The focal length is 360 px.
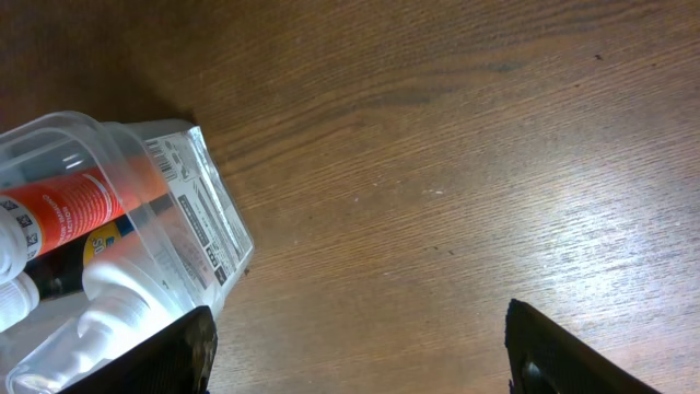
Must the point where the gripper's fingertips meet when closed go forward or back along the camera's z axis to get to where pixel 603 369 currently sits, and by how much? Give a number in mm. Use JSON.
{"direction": "back", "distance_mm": 35}

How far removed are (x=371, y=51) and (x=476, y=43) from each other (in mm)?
62

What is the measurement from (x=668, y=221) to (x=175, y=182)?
1.008ft

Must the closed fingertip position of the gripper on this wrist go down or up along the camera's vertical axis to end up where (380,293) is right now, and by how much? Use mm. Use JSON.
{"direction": "down", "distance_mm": 40}

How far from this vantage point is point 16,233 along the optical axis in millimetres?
125

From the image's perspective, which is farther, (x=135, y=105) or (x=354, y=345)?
(x=354, y=345)

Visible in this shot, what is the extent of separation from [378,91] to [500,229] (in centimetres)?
12.5

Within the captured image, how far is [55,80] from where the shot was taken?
24.4cm

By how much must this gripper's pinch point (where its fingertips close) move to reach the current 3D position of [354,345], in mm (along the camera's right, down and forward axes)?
(7, 86, 192)

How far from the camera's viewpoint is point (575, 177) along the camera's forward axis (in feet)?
0.744

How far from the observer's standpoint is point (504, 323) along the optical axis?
8.4 centimetres

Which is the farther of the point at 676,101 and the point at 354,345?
the point at 354,345

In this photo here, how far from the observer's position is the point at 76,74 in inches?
9.50

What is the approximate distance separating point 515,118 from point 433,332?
0.549 feet

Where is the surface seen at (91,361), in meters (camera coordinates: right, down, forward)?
(-0.106, 0.069, 0.145)

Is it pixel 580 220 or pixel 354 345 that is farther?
pixel 354 345

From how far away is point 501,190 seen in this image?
0.770ft

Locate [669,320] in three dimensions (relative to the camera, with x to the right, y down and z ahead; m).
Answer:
(0.230, 0.089, 0.251)

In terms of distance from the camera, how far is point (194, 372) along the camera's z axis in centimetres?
7.5

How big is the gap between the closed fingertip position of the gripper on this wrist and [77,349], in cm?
12.6

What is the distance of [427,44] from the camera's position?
0.212 m

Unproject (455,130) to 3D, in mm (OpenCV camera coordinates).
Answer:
(69, -41, 226)

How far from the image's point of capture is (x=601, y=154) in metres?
0.221

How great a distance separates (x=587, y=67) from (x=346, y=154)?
0.503 feet

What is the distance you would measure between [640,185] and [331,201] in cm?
20.0
